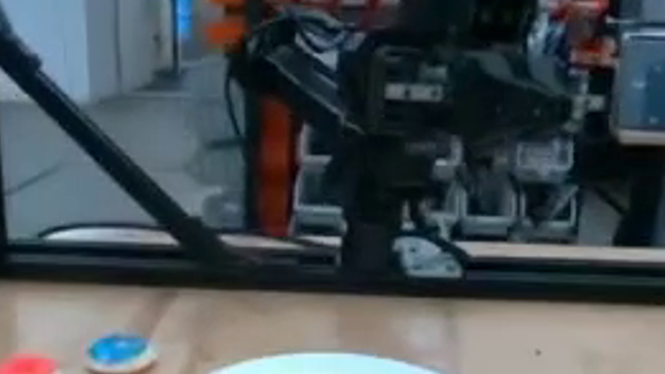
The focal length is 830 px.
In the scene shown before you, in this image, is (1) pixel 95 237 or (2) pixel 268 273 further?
(1) pixel 95 237

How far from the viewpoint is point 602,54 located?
86.54 inches

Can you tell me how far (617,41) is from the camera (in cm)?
218.0

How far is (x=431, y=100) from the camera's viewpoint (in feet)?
1.851

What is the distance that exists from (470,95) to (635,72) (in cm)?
174.6

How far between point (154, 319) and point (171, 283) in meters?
0.082

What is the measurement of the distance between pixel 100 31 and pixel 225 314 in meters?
4.456

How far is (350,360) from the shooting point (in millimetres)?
552

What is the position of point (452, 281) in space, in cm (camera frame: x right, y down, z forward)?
(10.7, 8.6, 74.2)

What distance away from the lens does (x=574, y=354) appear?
629 millimetres

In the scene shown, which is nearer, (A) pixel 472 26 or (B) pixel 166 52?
(A) pixel 472 26

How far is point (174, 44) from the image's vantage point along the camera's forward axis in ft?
16.386

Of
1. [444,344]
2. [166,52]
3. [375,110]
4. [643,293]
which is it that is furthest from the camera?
[166,52]

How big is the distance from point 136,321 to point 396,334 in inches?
8.39

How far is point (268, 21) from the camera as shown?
90.9cm

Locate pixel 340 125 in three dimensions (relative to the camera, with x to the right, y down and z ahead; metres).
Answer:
(0.006, -0.053, 0.748)

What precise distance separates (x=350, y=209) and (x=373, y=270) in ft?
0.194

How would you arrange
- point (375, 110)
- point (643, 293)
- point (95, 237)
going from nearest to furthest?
1. point (375, 110)
2. point (643, 293)
3. point (95, 237)

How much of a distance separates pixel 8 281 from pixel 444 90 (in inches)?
17.63

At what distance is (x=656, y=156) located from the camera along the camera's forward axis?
2.430 meters

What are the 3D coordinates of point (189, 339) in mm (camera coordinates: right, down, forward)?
(-112, 121, 635)

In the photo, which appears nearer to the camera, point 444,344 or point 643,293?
point 444,344

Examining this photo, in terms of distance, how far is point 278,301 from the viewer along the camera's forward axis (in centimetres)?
72.2
